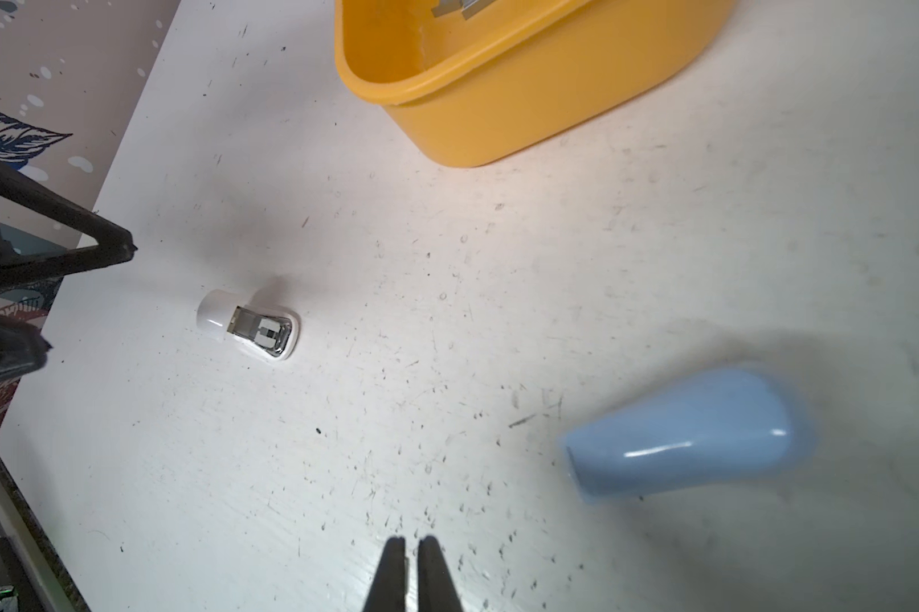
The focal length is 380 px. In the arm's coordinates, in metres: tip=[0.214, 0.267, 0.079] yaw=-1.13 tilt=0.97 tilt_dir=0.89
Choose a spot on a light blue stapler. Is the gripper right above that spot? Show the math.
Light blue stapler: at (687, 432)
Where the gripper would land: (499, 532)
Offset right in the image ≈ 0.064 m
Offset up in the image ≈ 0.026 m
Image right, in the arm's axes = (cos(yaw), sin(yaw)) = (cos(-1.13), sin(-1.13)) = (0.427, -0.904)
Image up, in the arm's axes = (-sin(yaw), cos(yaw)) = (0.904, 0.427)
Move = offset right * image right + offset up * image up = 0.064 * (0.427, -0.904) + 0.026 * (0.904, 0.427) = (0.051, -0.047) m
Goal = tip + move = (0.214, 0.267) + (0.051, -0.047) = (0.265, 0.220) m
Length of the move = sqrt(0.051^2 + (-0.047)^2) = 0.069 m
Lined up (within 0.02 m)? 0.069 >= 0.02, so no
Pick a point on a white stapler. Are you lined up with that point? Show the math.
White stapler: at (250, 328)
Where the gripper would land: (499, 532)
Offset right in the image ≈ -0.150 m
Offset up in the image ≈ 0.107 m
Image right, in the arm's axes = (cos(yaw), sin(yaw)) = (cos(-1.13), sin(-1.13)) = (0.427, -0.904)
Image up, in the arm's axes = (-sin(yaw), cos(yaw)) = (0.904, 0.427)
Move = offset right * image right + offset up * image up = -0.150 * (0.427, -0.904) + 0.107 * (0.904, 0.427) = (0.033, 0.181) m
Goal = tip + move = (0.214, 0.267) + (0.033, 0.181) = (0.247, 0.448) m
Length of the move = sqrt(0.033^2 + 0.181^2) = 0.184 m
Lined up (within 0.02 m)? 0.184 >= 0.02, so no
